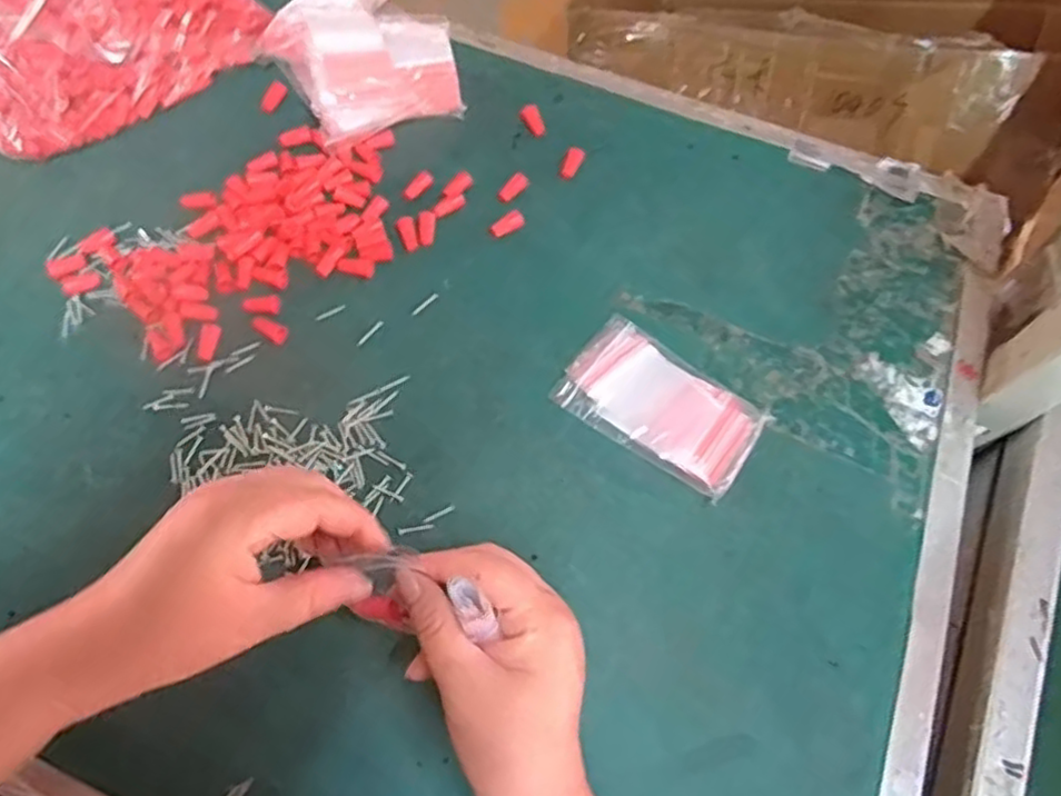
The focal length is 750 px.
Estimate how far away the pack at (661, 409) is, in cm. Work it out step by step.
Endpoints: (577, 355), (743, 467)
Actual span ≈ 12.2 cm
Span in the image = √((743 - 577)² + (467 - 355)²) = 200 px
Distance from the camera = focal length · actual span / span in the image = 750 · 12.2 / 200 = 45.8 cm
